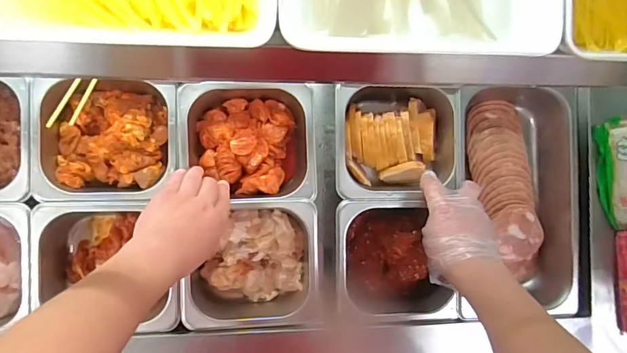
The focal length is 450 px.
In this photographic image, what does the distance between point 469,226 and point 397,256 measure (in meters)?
0.113

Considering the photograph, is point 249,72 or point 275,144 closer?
point 275,144

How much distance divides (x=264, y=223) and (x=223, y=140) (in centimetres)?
12.6

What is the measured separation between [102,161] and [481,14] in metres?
0.484

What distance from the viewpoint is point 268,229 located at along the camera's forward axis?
61.7 centimetres

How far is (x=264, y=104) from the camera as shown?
0.609 meters

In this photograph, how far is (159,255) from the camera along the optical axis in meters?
0.430

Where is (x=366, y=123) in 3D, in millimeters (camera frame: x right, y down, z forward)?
(72, -72, 614)

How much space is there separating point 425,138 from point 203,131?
31.4cm

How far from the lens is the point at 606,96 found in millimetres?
715

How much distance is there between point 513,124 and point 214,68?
529mm

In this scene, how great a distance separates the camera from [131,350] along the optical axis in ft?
1.843

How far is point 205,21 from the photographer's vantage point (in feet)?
1.003

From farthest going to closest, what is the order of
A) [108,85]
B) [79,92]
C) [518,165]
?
[518,165]
[108,85]
[79,92]

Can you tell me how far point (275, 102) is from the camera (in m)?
0.621

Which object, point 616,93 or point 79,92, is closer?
point 79,92

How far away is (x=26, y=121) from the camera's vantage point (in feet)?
1.794

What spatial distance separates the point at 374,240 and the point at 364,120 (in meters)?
0.167

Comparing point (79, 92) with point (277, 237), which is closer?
point (79, 92)

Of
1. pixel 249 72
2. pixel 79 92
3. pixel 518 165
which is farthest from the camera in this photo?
pixel 249 72

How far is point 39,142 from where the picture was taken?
0.548 metres

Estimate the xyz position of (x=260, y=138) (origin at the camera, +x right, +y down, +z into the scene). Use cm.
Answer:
(-7.3, -5.2, 61.3)

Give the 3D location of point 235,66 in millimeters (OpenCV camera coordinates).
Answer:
(-147, -205, 838)
